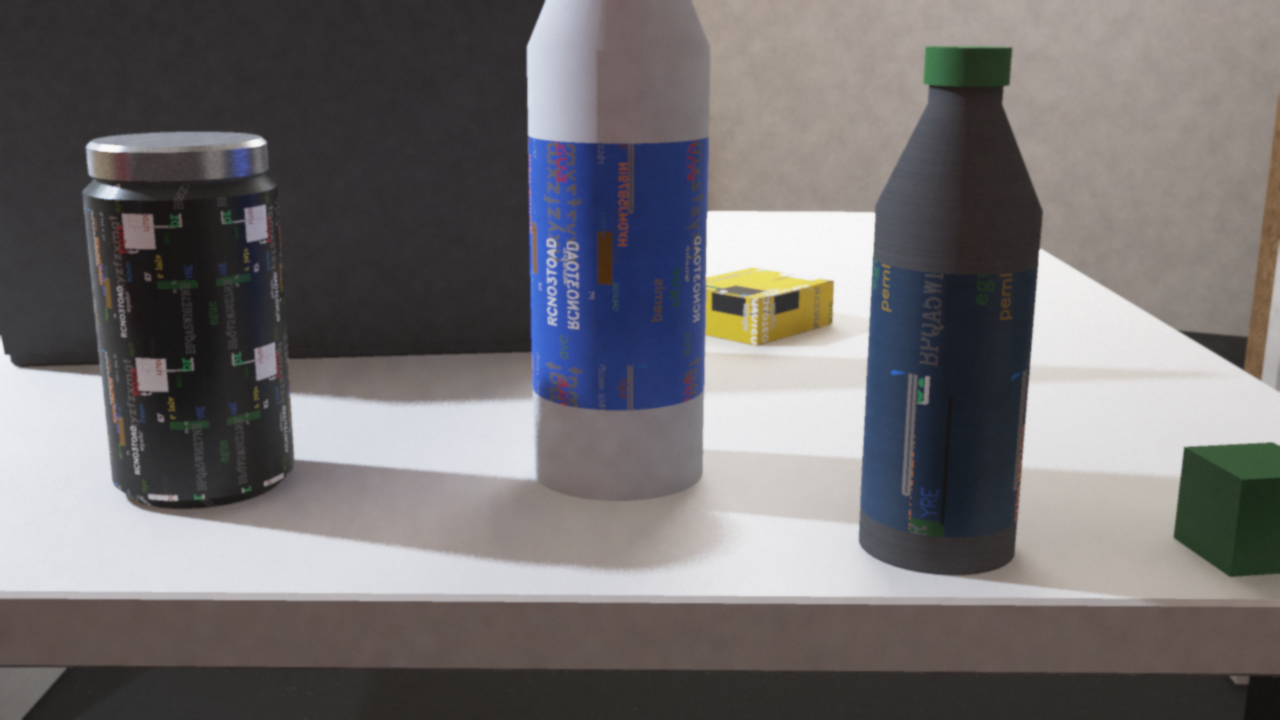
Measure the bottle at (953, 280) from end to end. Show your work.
True size ≈ 19.0 cm
Opposite edges: (933, 574), (970, 46)
Size in pixels = √((970 − 933)² + (574 − 46)²) = 529 px
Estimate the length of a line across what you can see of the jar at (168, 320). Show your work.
True size ≈ 7.4 cm
Opposite edges: (96, 325), (284, 313)
Size in pixels = √((284 − 96)² + (325 − 313)²) = 188 px
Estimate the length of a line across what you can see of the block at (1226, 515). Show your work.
True size ≈ 5.1 cm
Opposite edges: (1226, 444), (1226, 574)
Size in pixels = 574 − 444 = 130 px
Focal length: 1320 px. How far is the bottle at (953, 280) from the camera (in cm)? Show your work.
Distance = focal length × true size / size in pixels = 1320 × 19.0 / 529 = 47.4 cm
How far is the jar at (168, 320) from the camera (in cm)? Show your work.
Distance = focal length × true size / size in pixels = 1320 × 7.4 / 188 = 52.0 cm
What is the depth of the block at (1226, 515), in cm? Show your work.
Distance = focal length × true size / size in pixels = 1320 × 5.1 / 130 = 51.8 cm
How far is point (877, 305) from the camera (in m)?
0.484
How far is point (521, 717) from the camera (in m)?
1.708
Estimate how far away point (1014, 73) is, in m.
3.847
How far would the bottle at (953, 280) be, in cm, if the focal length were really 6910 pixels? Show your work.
Distance = focal length × true size / size in pixels = 6910 × 19.0 / 529 = 248.2 cm
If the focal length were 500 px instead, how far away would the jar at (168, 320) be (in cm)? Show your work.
Distance = focal length × true size / size in pixels = 500 × 7.4 / 188 = 19.7 cm
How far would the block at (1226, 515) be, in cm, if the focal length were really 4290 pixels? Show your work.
Distance = focal length × true size / size in pixels = 4290 × 5.1 / 130 = 168.3 cm
